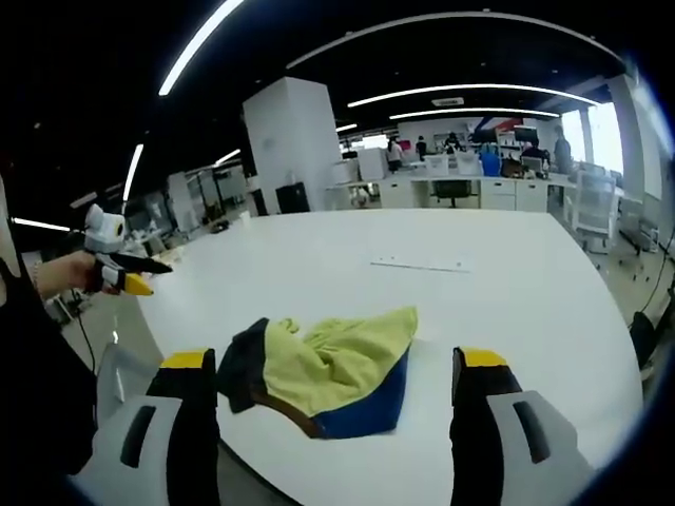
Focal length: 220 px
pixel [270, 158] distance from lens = 316.1 centimetres
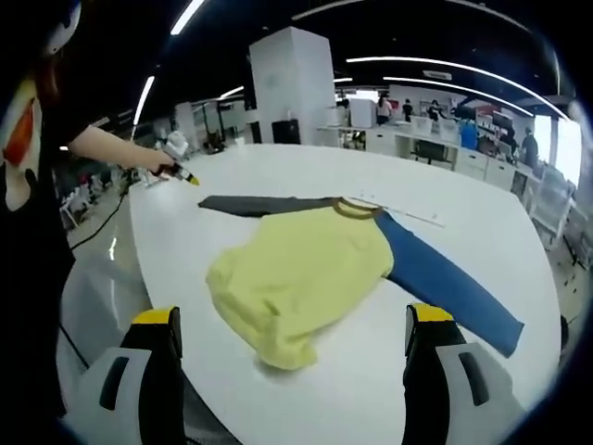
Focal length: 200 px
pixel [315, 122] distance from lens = 287.2 centimetres
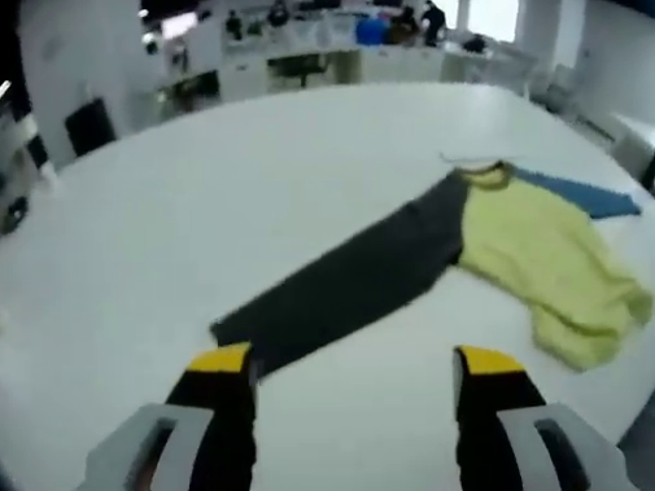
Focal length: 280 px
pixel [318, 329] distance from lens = 28.3 centimetres
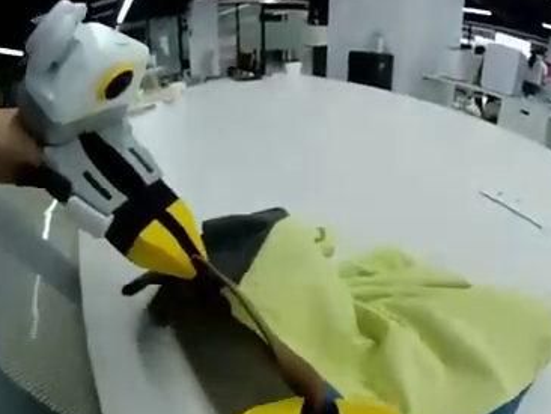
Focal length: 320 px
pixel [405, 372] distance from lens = 17.1 centimetres
